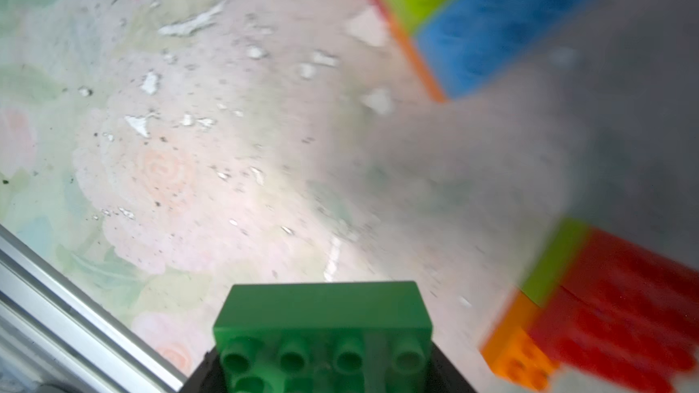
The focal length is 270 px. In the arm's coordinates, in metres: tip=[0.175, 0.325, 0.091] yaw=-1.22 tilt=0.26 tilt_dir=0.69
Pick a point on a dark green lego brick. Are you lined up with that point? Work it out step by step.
Dark green lego brick: pixel (324, 345)
Spot straight below the gripper: (319, 352)
Error right in the image ≈ 0.003 m
Error up in the image ≈ 0.016 m
Image right, in the arm's axes = (cos(yaw), sin(yaw)) = (cos(-1.22), sin(-1.22)) = (0.344, -0.939)
Image up, in the arm's axes = (-sin(yaw), cos(yaw)) = (0.939, 0.344)
Move = error right × image right + error up × image up = 0.003 × (0.344, -0.939) + 0.016 × (0.939, 0.344) = (0.016, 0.003) m
New position = tip + move = (0.175, 0.325) + (0.016, 0.003) = (0.191, 0.328) m
Distance to move = √(0.016² + 0.003²) = 0.016 m
Lined up (within 0.02 m)? 0.016 < 0.02, so yes
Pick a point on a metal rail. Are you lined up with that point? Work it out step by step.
Metal rail: pixel (51, 282)
Spot straight below the gripper: (319, 352)
Error right in the image ≈ -0.198 m
Error up in the image ≈ -0.029 m, ignoring height (the point only appears above the landing spot because of the viewpoint)
Image right, in the arm's axes = (cos(yaw), sin(yaw)) = (cos(-1.22), sin(-1.22)) = (0.344, -0.939)
Image up, in the arm's axes = (-sin(yaw), cos(yaw)) = (0.939, 0.344)
Move = error right × image right + error up × image up = -0.198 × (0.344, -0.939) + (-0.029) × (0.939, 0.344) = (-0.095, 0.176) m
New position = tip + move = (0.175, 0.325) + (-0.095, 0.176) = (0.080, 0.501) m
Distance to move = √((-0.095)² + 0.176²) = 0.200 m
Lined up (within 0.02 m)? 0.200 ≥ 0.02, so no
